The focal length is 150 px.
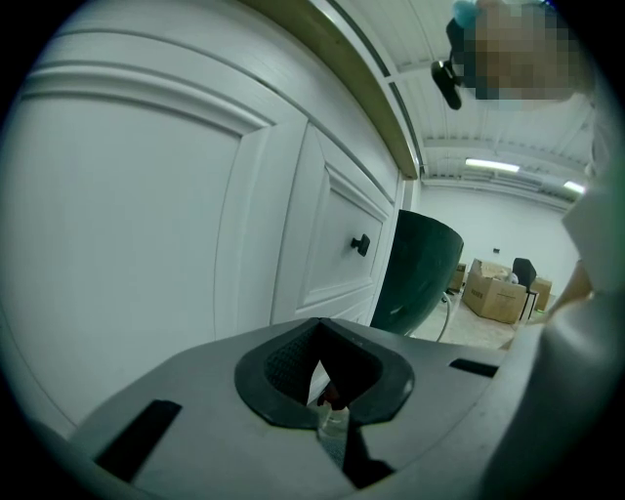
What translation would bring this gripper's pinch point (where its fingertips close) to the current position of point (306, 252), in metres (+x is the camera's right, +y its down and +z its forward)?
(-0.017, -0.049, 0.032)

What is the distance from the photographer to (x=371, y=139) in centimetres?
19.5

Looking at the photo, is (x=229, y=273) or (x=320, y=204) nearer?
(x=229, y=273)

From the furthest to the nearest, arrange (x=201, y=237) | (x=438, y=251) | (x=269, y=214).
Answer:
(x=438, y=251) → (x=269, y=214) → (x=201, y=237)

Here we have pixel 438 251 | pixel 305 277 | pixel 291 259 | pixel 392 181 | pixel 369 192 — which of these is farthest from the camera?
pixel 438 251

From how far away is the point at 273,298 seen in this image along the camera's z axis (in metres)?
0.124

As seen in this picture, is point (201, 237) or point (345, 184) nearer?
point (201, 237)

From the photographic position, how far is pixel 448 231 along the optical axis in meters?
0.422

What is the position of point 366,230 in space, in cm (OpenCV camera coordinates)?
(8.9, -3.0, 24.6)

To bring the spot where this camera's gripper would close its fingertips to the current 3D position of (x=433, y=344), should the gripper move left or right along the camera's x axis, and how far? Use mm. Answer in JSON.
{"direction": "right", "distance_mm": 57}

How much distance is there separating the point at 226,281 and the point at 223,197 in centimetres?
5.7

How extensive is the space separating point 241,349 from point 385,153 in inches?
13.44

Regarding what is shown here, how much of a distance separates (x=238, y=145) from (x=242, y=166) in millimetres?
16

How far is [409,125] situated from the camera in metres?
1.859

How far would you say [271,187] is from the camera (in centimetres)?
10.3

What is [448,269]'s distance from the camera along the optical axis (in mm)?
487

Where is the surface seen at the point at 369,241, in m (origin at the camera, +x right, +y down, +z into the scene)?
(0.084, -0.010, 0.221)

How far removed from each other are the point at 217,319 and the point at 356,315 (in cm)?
26.9

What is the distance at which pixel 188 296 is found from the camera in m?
0.078

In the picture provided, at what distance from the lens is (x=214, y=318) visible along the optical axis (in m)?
0.091

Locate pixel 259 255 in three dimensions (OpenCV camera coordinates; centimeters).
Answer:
(-4.2, 0.6, 10.7)

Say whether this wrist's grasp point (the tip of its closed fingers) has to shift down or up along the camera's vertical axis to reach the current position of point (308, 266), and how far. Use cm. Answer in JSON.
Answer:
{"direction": "up", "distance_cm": 3.5}

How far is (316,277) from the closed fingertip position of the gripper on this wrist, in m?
0.065

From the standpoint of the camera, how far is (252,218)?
97mm

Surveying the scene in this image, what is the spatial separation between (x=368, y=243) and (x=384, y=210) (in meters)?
0.100

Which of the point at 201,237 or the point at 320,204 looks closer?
the point at 201,237

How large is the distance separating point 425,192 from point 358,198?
4468 millimetres
